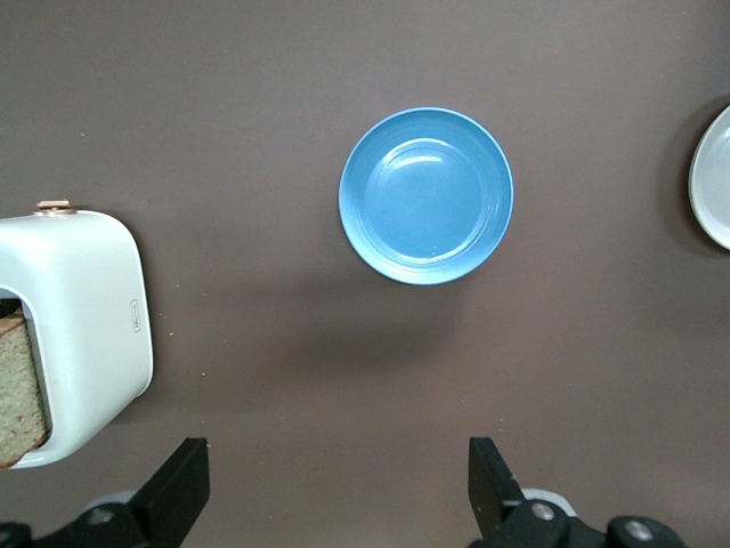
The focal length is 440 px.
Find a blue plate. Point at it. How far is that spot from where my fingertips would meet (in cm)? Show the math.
Where the fingertips would meet: at (341, 446), depth ≈ 16.4 cm
Blue plate: at (427, 194), depth ≈ 51.7 cm
Forward = object depth − fingertip depth = 51.7 − 16.4 = 35.3 cm
Right of the fingertips ≈ 7.8 cm
Down from the fingertips ≈ -16.1 cm
Distance = √(forward² + right² + down²) = √(35.3² + 7.8² + (-16.1)²) = 39.6 cm
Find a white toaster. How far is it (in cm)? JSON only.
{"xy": [70, 262], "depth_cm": 39.4}
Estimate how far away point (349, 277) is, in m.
0.540
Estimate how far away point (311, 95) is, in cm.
49.6
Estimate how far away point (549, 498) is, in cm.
61.2
